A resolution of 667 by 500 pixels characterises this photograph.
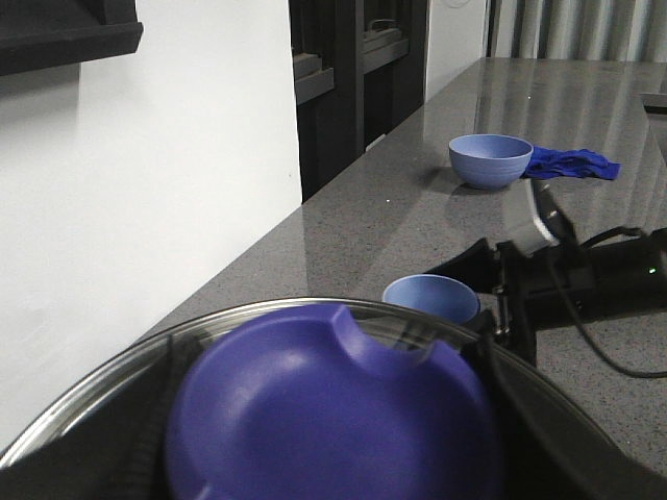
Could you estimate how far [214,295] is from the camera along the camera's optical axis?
2.104 feet

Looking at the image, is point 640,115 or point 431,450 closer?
point 431,450

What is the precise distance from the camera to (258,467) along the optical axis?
0.082 m

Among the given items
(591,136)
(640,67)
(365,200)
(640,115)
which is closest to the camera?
(365,200)

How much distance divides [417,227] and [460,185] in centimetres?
19.8

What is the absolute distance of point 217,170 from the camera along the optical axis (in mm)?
655

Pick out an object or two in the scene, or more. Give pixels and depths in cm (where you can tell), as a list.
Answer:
- purple-blue lid knob [322, 406]: 9.0 cm
- blue cloth [567, 161]: 98.8 cm
- blue bowl [490, 159]: 87.5 cm
- glass lid [95, 400]

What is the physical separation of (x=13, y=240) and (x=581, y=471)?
454 mm

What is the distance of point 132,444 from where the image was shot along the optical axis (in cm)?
7.1

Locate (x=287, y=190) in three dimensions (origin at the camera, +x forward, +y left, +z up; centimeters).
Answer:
(84.9, 7.8, 6.5)

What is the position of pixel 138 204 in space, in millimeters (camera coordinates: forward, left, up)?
(536, 204, 25)

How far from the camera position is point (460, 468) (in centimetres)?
8.2

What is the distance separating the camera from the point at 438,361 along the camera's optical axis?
9.1cm

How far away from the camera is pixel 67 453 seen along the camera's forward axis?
68mm

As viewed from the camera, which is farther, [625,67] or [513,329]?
[625,67]

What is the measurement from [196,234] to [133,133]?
0.163m

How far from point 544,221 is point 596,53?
2293mm

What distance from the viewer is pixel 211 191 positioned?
0.651 m
